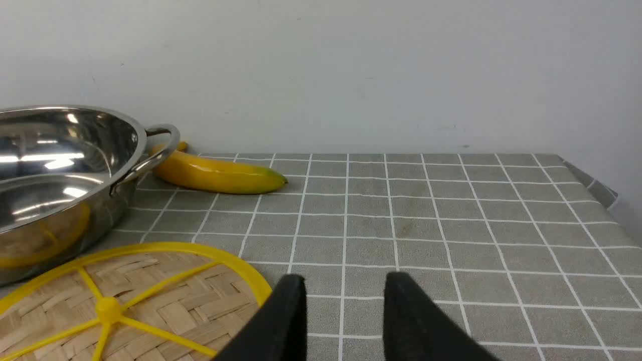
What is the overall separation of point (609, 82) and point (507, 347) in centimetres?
39.2

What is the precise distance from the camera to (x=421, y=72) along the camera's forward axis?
0.551 metres

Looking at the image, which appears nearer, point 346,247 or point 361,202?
point 346,247

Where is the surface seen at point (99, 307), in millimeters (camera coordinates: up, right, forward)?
(-78, -152, 299)

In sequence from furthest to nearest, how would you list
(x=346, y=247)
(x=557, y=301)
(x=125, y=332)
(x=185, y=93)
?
1. (x=185, y=93)
2. (x=346, y=247)
3. (x=557, y=301)
4. (x=125, y=332)

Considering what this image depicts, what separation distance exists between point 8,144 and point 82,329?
12.92 inches

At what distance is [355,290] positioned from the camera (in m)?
0.380

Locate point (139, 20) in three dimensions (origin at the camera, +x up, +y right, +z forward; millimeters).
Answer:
(192, -218, 521)

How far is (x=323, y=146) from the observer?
60.3 centimetres

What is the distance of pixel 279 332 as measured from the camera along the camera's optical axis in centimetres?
8.5

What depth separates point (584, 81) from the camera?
55.4cm

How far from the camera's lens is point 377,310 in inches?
14.22

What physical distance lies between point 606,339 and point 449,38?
1.153 ft

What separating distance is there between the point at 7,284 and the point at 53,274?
1.80 inches

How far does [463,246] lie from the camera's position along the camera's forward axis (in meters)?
0.428

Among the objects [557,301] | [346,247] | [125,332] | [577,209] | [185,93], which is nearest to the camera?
[125,332]

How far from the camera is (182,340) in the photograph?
296mm

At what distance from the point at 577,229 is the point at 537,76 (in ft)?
0.670

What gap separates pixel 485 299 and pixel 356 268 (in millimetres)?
109

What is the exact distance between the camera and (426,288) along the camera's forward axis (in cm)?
38.1

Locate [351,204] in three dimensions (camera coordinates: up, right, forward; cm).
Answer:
(-1.7, 2.3, 49.2)

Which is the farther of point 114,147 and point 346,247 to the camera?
point 114,147

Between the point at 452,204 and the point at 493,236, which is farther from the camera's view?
the point at 452,204
